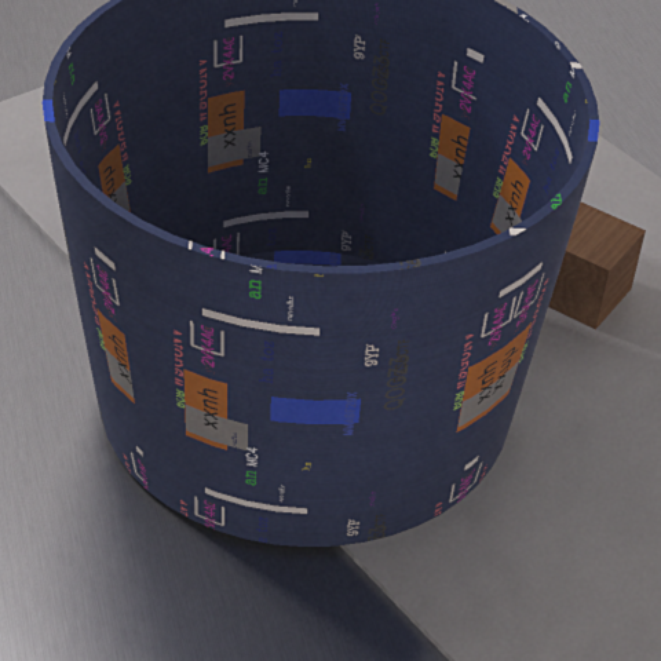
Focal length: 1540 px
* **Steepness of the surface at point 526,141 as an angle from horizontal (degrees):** 85
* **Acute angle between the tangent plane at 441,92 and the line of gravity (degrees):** 4
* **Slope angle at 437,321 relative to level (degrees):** 86
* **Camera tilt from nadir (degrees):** 47
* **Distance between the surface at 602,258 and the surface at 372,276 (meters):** 0.200
